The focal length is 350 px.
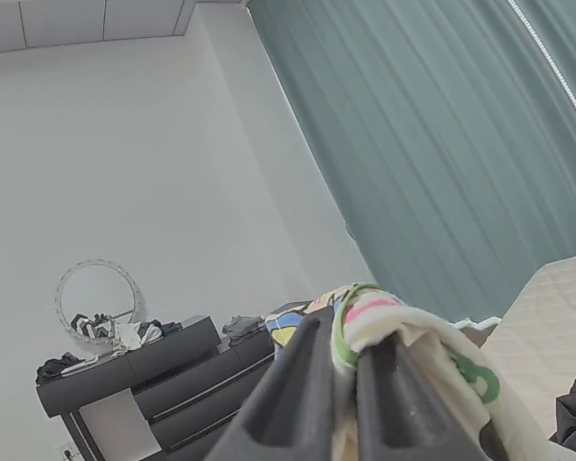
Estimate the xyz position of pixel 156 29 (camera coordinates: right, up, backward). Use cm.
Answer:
(-113.9, 157.1, -248.1)

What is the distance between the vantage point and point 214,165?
8.297 feet

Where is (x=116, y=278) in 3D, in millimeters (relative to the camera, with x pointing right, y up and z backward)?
(-1034, -327, -2091)

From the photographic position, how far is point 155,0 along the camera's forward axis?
84.64 inches

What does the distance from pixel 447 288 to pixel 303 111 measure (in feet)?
5.053

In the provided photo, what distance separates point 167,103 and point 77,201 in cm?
96.6

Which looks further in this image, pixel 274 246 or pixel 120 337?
pixel 274 246

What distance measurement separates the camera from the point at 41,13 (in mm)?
1808

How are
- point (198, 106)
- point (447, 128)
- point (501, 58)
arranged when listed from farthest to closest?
point (198, 106) → point (447, 128) → point (501, 58)

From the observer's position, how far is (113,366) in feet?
5.534

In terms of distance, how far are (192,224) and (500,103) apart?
1980 millimetres

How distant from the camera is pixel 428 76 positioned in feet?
4.976

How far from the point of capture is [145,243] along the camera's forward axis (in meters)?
2.225

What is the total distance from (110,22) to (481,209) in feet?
9.199

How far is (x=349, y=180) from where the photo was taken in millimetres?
2282

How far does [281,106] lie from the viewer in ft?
8.145

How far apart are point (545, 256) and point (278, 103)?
200.4 centimetres

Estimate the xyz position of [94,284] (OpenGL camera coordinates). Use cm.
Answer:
(-114.8, -36.3, -202.5)

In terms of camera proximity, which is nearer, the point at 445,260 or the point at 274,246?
the point at 445,260

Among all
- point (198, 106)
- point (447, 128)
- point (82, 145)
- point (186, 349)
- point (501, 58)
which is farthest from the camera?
point (198, 106)

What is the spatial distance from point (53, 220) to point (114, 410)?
1144 millimetres

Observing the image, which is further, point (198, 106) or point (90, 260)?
point (198, 106)

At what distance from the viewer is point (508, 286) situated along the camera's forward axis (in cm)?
161.1
